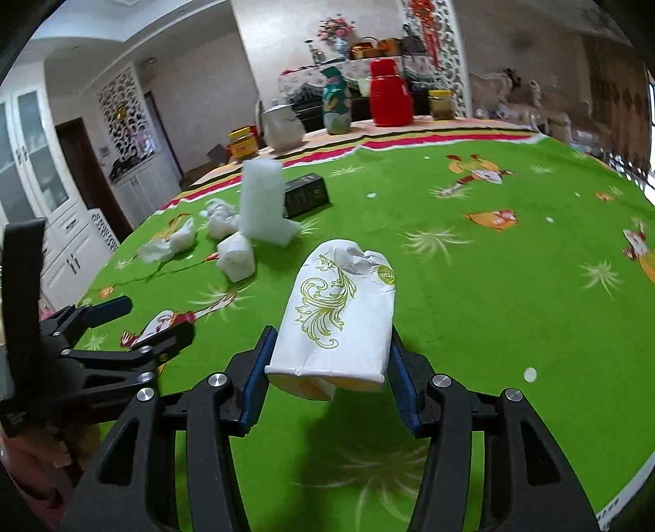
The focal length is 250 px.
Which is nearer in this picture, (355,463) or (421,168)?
(355,463)

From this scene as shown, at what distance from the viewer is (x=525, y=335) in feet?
0.425

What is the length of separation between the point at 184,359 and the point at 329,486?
157mm

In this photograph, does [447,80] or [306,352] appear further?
[447,80]

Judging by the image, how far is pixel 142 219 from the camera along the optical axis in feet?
8.830

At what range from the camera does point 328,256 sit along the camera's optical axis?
136 millimetres

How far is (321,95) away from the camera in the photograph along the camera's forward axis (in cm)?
196.0

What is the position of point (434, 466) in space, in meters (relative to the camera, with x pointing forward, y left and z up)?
(0.042, -0.025, -0.046)

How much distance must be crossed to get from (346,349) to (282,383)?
1.12 inches

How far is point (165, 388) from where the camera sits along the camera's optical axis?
0.525ft

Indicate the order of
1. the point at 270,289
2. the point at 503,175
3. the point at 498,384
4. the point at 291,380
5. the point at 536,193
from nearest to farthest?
the point at 291,380 < the point at 498,384 < the point at 270,289 < the point at 536,193 < the point at 503,175

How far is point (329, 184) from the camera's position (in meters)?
0.394

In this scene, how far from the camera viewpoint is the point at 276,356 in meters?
0.090

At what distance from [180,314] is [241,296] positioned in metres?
0.077

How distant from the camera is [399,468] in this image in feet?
0.315

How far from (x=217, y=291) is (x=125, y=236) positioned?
346.3 cm

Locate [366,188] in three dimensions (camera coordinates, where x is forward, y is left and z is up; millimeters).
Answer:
(350, -53, 119)
